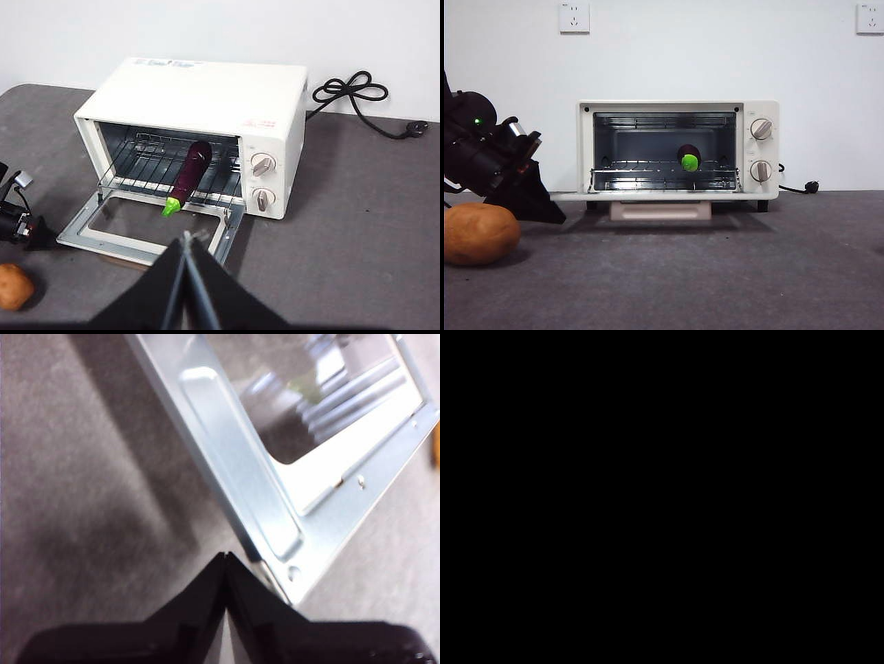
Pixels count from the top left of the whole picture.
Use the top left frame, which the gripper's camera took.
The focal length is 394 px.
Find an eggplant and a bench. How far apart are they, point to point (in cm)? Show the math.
Eggplant: at (189, 176), depth ~ 65.7 cm
Bench: at (391, 226), depth ~ 66.9 cm
Gap across the image ~ 35.0 cm
Depth gap = 66.9 - 65.7 = 1.2 cm
Total distance = sqrt(gap across the image**2 + depth gap**2) = sqrt(35.0**2 + 1.2**2) = 35.0 cm
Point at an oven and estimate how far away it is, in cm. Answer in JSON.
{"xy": [206, 93], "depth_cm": 66.5}
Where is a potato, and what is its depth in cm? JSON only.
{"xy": [8, 287], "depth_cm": 61.5}
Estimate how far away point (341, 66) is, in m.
0.840
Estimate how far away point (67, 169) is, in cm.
88.5
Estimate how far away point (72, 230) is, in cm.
69.1
